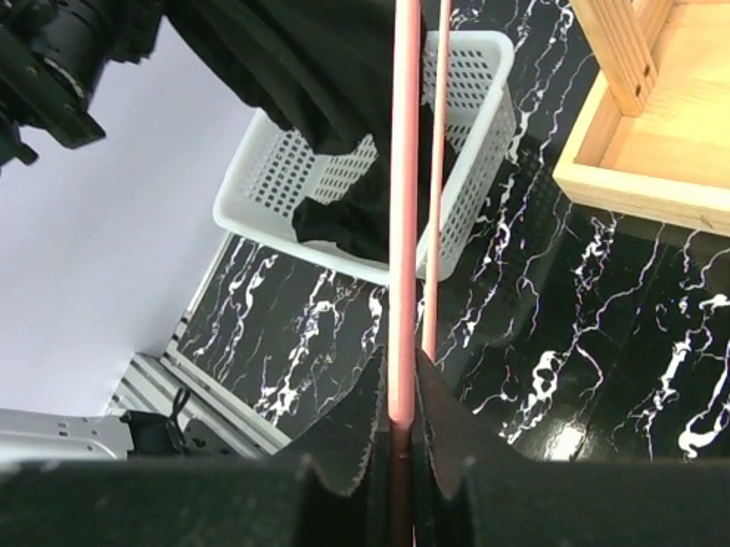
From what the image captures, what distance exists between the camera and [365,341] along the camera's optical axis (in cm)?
64.2

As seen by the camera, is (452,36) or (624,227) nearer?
(624,227)

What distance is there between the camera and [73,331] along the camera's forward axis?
2.794ft

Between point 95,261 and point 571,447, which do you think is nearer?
point 571,447

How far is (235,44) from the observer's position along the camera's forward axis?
0.47 m

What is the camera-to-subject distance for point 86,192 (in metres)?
0.81

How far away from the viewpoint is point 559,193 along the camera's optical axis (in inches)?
21.88

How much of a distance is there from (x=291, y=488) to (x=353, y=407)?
0.217 feet

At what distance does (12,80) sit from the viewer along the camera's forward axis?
1.132 feet

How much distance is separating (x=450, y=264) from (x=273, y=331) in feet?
0.88

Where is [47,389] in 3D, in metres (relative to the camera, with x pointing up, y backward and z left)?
(-0.167, -0.853, 0.453)

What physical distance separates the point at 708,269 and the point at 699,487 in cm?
48.7

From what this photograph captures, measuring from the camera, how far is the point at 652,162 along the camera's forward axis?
0.50 meters

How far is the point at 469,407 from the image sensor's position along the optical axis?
0.53m

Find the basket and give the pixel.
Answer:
[478, 99]

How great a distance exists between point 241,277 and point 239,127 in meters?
0.26

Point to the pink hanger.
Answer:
[404, 143]

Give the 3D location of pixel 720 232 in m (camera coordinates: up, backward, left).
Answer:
(0.033, -0.441, -0.285)

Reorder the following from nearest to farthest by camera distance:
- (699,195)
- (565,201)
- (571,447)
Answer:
(699,195) < (571,447) < (565,201)
